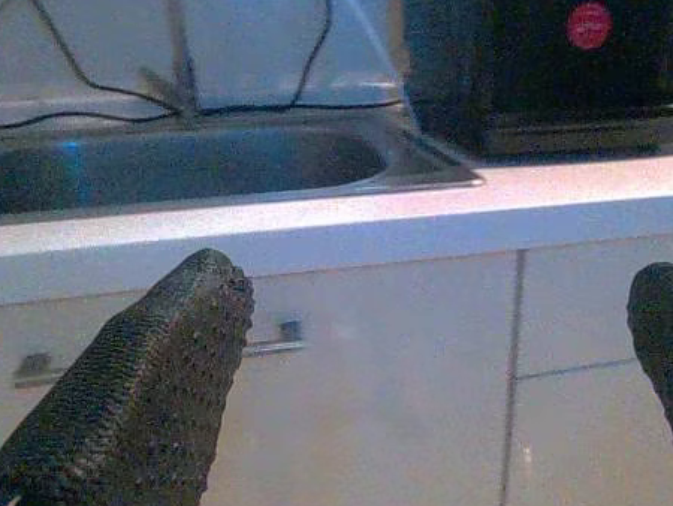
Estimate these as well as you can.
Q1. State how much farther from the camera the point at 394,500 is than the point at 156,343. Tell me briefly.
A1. Just about 47.6 centimetres.

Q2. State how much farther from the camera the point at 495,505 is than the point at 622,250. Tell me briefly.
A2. Just about 9.0 centimetres.

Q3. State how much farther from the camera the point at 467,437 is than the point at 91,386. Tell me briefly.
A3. Just about 47.0 centimetres.

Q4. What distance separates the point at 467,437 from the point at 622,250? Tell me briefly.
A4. 21.3 centimetres

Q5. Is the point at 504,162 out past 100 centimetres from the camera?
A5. No

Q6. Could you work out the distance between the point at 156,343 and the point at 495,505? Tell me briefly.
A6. About 58.3 centimetres apart.

